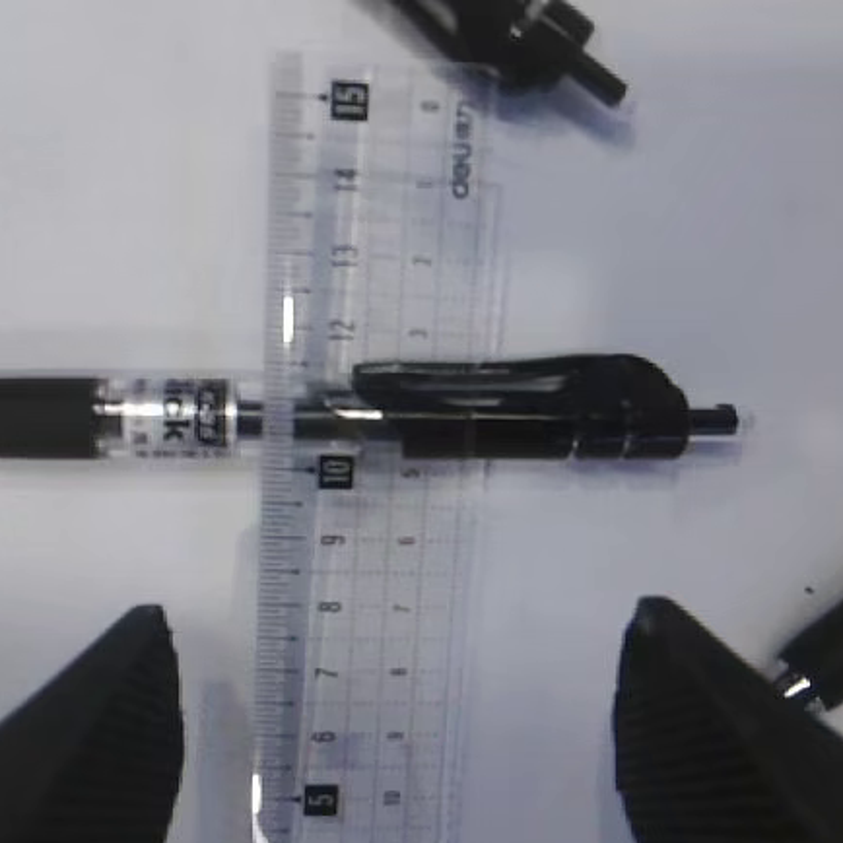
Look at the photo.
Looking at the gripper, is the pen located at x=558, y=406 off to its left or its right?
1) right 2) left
1

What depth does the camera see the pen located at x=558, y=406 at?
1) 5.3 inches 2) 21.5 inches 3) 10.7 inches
1

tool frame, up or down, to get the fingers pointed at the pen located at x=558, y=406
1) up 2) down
1

